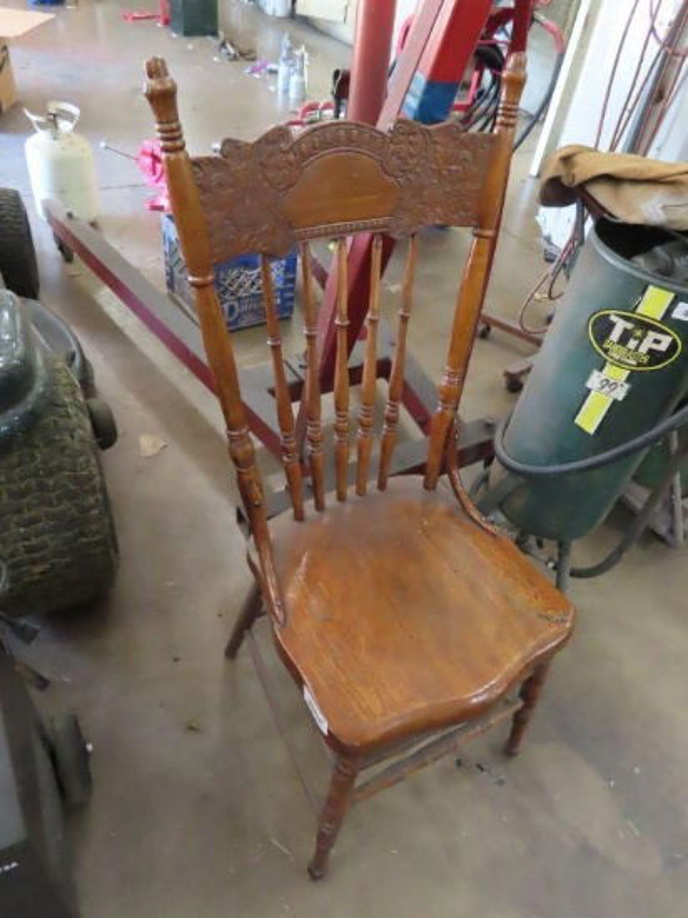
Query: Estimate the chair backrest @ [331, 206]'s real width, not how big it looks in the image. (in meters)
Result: 0.390 meters.
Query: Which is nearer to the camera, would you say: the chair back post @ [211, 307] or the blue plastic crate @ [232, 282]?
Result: The chair back post.
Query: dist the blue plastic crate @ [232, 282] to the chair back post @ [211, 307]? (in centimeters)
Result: 108.5 centimeters.
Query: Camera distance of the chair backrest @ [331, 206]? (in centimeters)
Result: 114.2 centimeters.
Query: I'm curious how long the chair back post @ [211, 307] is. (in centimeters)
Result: 70.7 centimeters.
